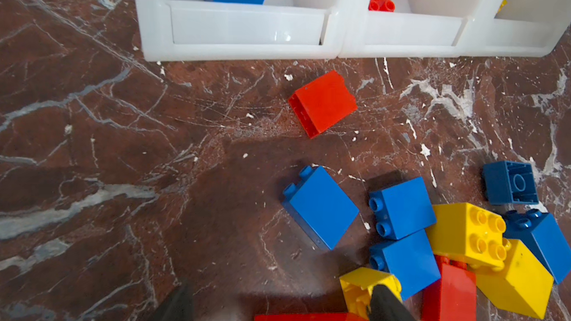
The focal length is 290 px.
1. For a loop over y counting down from height-1 in top-left-origin pixel coordinates, which is reached first, the yellow lego @ <517, 289> or the blue brick @ <317, 204>?
the yellow lego
2. Which half of a non-mirrored copy of this photo contains the yellow lego @ <517, 289>, left or right?
right
3. To slide the yellow lego @ <517, 289> to the nearest side edge of the photo, which way should it move, right or left?
right
4. Scanning the photo from top to bottom, which of the yellow lego @ <517, 289> or the red lego @ <323, 102> would you reach last?
the yellow lego
